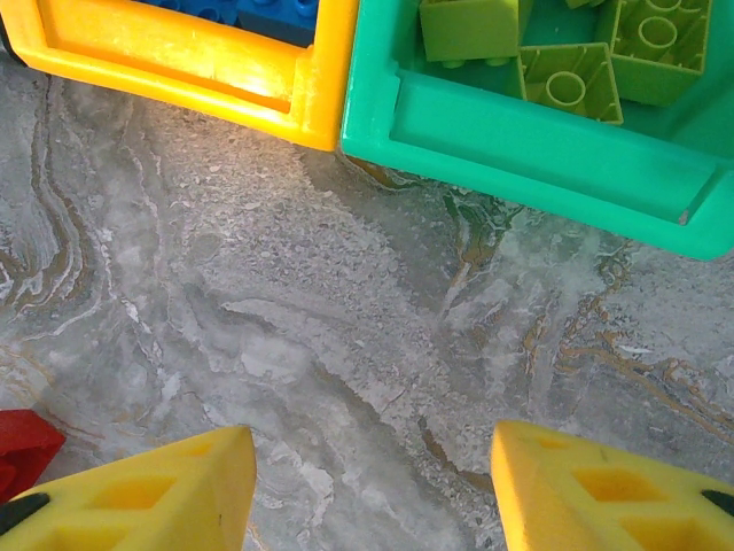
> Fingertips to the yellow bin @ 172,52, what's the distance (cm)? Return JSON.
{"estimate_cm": 13.5}
